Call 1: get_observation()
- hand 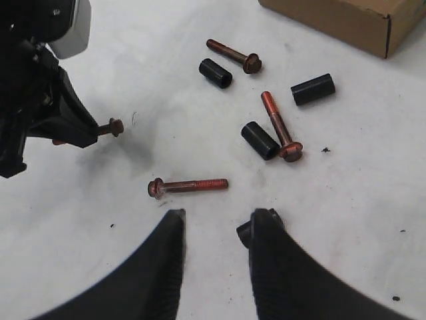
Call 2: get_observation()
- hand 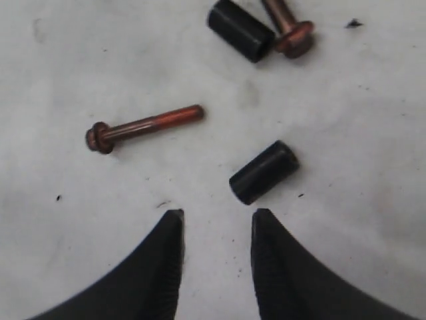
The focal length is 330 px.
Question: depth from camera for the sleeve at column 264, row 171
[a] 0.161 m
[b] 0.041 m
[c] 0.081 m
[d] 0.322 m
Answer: [a]

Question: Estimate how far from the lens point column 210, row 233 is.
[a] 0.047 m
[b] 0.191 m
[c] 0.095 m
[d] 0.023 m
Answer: [b]

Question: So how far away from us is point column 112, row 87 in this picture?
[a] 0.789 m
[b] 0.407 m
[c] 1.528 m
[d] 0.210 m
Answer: [d]

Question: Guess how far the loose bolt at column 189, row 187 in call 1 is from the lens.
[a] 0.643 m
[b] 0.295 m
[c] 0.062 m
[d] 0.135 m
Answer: [b]

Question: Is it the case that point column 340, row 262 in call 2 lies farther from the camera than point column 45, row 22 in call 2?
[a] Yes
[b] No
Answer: [b]

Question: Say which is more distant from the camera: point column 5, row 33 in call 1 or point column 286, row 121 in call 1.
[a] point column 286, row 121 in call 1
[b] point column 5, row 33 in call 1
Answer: [a]

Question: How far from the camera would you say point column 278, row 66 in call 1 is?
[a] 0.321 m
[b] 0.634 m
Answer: [a]

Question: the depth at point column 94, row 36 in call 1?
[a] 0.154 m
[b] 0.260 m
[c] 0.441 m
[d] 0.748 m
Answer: [c]

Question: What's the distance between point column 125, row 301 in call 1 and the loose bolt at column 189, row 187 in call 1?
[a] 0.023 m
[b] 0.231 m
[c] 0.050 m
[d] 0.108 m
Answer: [b]

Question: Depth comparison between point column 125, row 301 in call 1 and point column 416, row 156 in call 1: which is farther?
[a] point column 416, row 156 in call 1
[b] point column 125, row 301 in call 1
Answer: [a]

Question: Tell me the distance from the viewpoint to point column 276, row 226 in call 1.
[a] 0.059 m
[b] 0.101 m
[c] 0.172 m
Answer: [b]

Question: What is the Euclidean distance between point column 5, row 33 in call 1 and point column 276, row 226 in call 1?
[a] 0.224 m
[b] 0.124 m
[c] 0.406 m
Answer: [a]

